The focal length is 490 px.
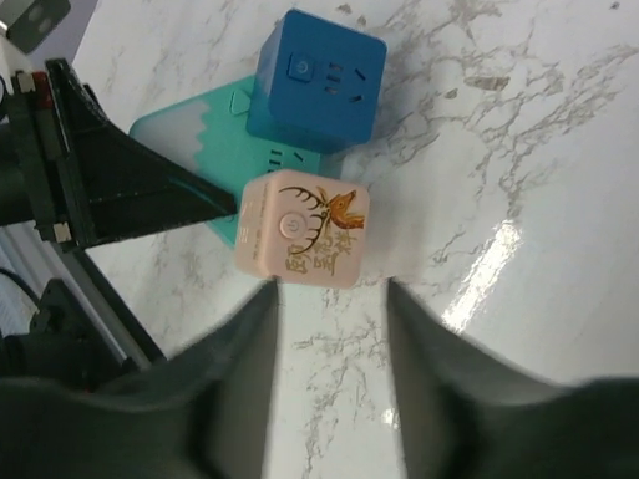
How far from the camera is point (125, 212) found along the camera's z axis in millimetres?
274

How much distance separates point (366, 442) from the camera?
29.5 centimetres

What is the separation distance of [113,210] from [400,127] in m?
0.18

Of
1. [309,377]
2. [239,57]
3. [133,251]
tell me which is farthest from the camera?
[133,251]

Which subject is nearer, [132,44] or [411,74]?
[411,74]

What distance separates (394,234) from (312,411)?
12.8 cm

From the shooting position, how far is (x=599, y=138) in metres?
0.24

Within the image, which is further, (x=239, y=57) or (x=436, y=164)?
(x=239, y=57)

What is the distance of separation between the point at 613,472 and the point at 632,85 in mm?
256

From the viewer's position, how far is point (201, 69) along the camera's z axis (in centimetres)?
42.6

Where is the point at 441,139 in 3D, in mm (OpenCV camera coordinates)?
(73, -60, 286)

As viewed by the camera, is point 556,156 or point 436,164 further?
point 436,164

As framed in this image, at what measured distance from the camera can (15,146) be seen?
25.0 centimetres

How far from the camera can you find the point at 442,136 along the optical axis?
11.26 inches

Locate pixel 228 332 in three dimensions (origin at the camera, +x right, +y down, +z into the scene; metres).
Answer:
(-0.019, 0.020, 0.104)

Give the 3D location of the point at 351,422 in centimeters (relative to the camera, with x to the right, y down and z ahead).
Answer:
(2.0, 11.3, 30.3)

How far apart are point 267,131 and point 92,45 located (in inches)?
15.04

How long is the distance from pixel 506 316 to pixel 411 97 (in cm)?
14.4

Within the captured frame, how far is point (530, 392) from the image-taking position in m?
0.07

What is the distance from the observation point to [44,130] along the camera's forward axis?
0.25 metres

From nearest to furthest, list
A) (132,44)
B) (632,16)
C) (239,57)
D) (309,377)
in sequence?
(632,16)
(309,377)
(239,57)
(132,44)

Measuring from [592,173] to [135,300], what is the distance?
379 mm

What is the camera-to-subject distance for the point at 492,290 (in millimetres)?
260
